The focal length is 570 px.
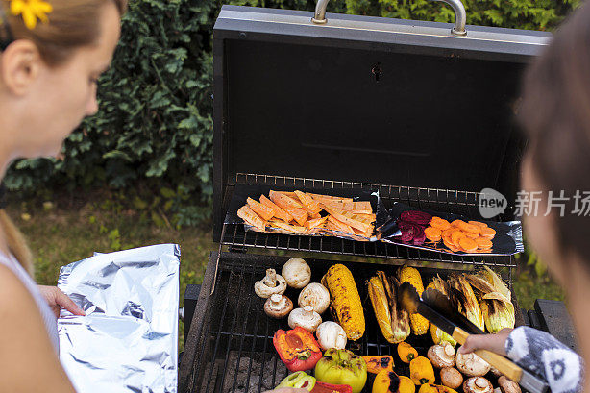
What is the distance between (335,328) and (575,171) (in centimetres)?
169

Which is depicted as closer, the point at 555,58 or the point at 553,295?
the point at 555,58

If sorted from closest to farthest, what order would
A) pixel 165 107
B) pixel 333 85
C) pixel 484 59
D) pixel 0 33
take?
pixel 0 33, pixel 484 59, pixel 333 85, pixel 165 107

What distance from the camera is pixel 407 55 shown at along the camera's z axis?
2320 millimetres

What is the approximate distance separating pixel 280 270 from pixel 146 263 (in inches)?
25.2

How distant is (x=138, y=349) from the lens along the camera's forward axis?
2.07 meters

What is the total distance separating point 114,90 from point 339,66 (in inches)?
96.3

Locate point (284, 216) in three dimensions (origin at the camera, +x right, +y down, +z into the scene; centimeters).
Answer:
(-5, 9, 259)

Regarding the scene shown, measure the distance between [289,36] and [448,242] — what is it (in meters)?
1.18

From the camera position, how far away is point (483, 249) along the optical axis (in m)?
2.53

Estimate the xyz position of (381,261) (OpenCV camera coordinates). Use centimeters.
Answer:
(51, 39, 333)

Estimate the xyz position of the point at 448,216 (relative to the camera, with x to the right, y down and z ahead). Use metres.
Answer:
(0.75, 0.10, 2.75)

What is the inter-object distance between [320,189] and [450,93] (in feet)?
2.56

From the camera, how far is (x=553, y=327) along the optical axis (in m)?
2.55

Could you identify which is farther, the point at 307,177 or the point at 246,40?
the point at 307,177

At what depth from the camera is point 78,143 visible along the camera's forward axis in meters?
4.49

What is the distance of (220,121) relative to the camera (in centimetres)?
226

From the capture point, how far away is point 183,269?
446 centimetres

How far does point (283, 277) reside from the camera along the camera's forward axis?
2650 mm

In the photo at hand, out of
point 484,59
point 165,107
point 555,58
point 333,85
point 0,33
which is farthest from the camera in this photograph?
point 165,107

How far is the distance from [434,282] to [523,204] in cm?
172

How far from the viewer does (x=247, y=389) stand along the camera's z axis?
7.37 feet

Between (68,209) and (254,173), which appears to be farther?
(68,209)
